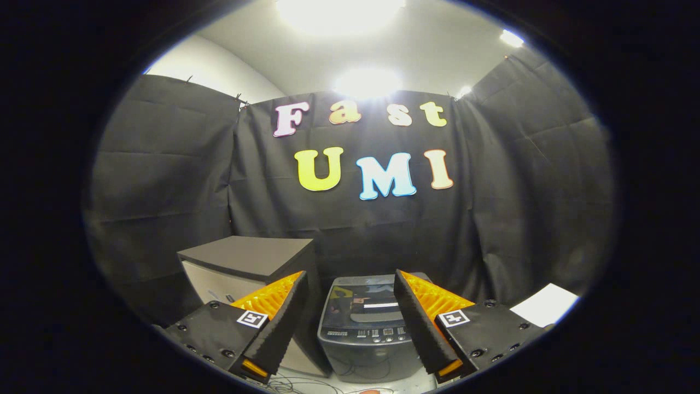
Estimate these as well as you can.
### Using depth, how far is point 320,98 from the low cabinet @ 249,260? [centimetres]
Somewhere around 136.9 centimetres.

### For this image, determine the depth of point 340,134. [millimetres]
1161 millimetres from the camera.

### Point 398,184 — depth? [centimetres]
109.1 centimetres or so.

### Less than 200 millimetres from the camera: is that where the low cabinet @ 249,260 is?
No.

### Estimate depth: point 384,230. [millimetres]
Maybe 1075 millimetres.

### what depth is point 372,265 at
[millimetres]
Around 1064 millimetres.

